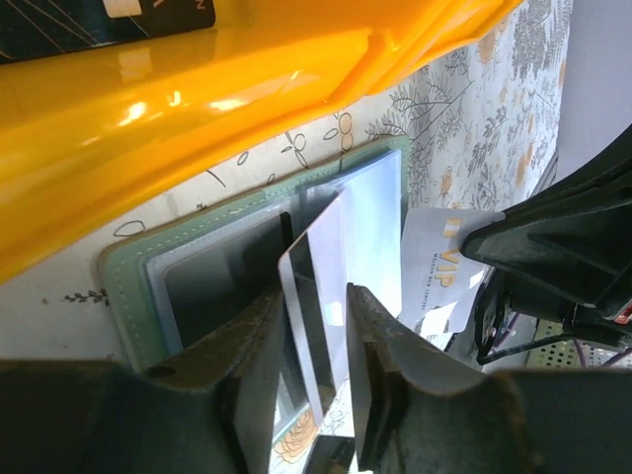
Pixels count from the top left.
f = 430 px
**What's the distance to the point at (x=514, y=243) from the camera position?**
22.5 centimeters

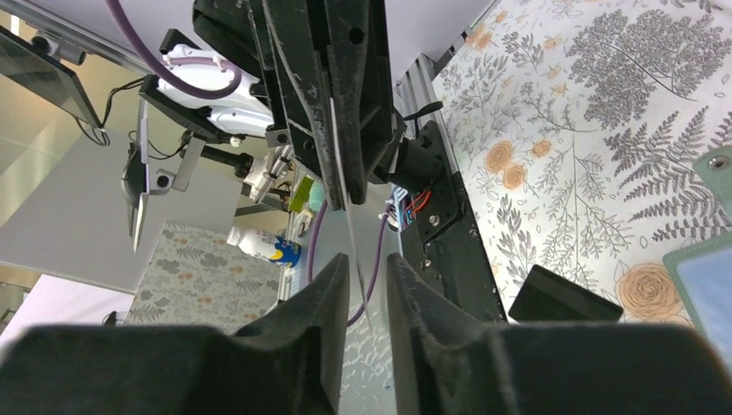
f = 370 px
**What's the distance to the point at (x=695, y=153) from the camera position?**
26.2 centimeters

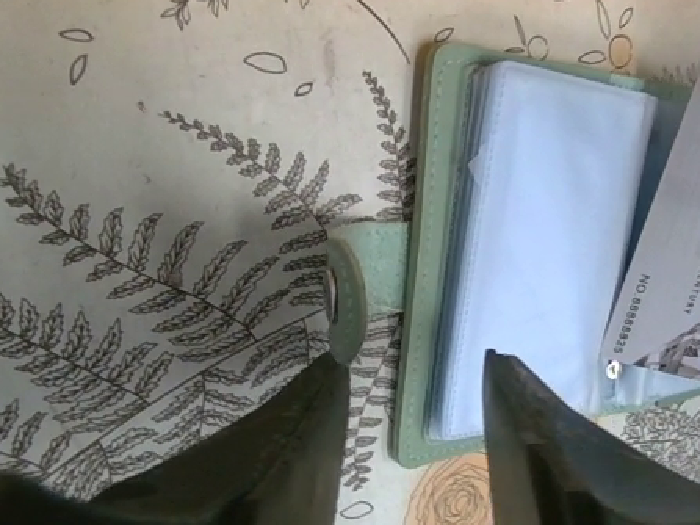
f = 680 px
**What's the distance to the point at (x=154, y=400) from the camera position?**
14.0 centimeters

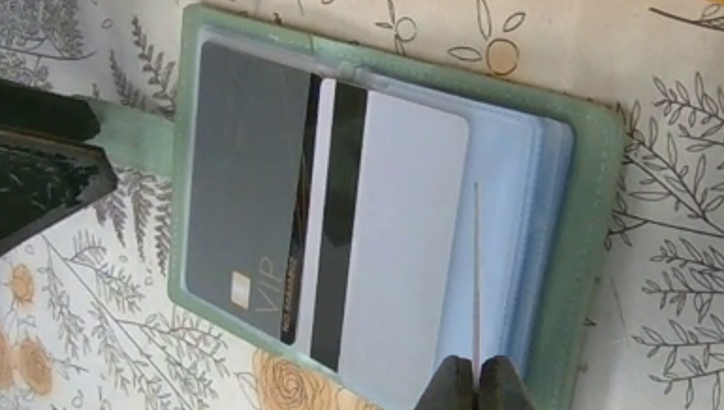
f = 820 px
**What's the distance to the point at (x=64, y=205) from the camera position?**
25.2 centimeters

